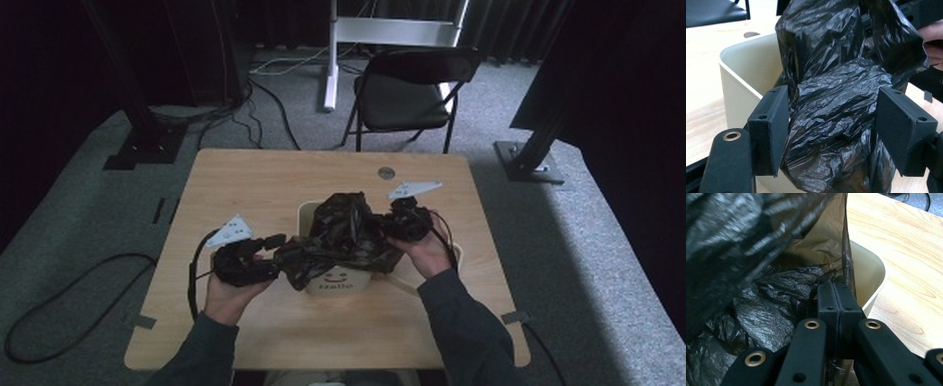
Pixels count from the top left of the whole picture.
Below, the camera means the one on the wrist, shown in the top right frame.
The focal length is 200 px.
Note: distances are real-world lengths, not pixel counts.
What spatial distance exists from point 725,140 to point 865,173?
107 mm

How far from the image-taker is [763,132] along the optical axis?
73mm

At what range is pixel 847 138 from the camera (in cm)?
14.5

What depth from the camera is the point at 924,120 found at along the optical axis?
7.4 cm

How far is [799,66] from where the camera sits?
0.17 meters

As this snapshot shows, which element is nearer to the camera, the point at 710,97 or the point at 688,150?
the point at 688,150

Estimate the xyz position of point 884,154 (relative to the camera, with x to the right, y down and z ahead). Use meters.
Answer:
(0.052, 0.043, 0.145)

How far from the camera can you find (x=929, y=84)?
1223 millimetres

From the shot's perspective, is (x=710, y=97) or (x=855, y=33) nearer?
(x=855, y=33)

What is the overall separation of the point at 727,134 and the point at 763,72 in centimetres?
19.2

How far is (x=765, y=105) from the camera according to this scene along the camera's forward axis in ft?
0.28

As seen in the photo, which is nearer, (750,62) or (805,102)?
(805,102)

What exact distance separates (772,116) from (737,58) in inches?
6.25

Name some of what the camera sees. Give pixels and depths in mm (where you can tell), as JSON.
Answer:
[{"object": "bin wall", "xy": [741, 78]}, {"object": "bag", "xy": [836, 99], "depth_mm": 154}]

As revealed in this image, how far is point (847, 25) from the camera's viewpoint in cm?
17.4

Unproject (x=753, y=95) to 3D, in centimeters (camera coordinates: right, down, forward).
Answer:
(-5.2, -0.1, 16.5)

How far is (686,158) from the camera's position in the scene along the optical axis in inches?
9.57

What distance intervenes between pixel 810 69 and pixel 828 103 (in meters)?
0.04
